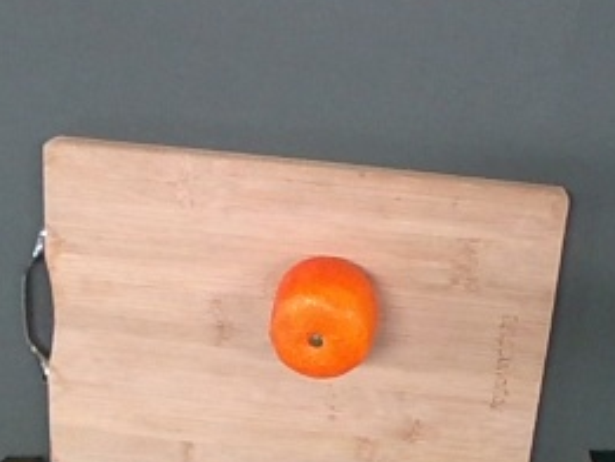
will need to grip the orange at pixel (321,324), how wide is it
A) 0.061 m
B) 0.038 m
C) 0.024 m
A) 0.061 m
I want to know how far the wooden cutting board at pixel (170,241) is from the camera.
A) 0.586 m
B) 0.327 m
A) 0.586 m
